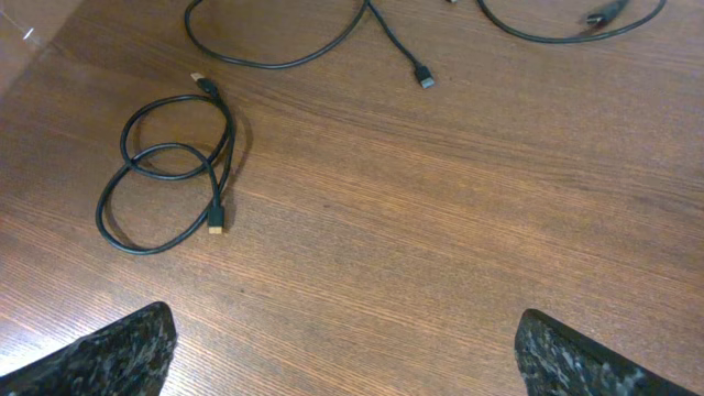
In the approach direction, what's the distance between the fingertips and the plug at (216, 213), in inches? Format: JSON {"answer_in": 9.2}
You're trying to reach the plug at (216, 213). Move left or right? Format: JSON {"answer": "left"}
